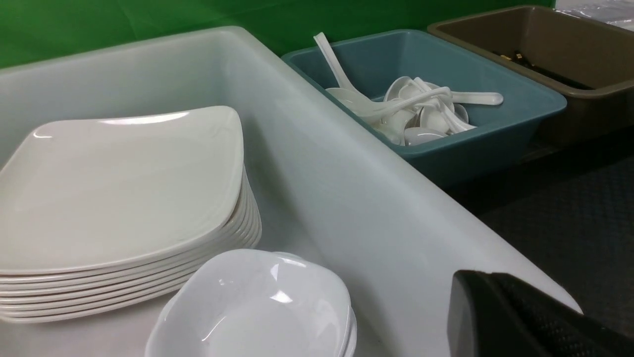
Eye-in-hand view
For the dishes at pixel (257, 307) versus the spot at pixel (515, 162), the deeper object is the spot at pixel (515, 162).
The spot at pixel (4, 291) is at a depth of 33.8 centimetres.
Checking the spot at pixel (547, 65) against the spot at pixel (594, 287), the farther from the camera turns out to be the spot at pixel (547, 65).
